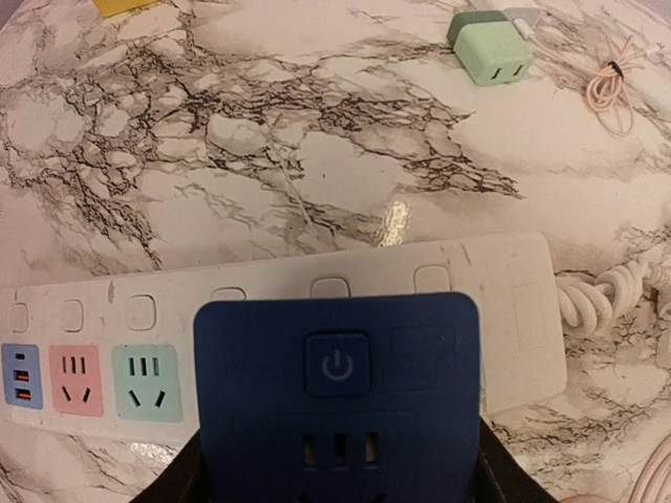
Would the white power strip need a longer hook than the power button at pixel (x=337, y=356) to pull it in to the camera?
yes
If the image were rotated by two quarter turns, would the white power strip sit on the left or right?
right
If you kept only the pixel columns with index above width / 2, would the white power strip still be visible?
no
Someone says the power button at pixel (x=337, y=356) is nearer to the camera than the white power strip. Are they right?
yes
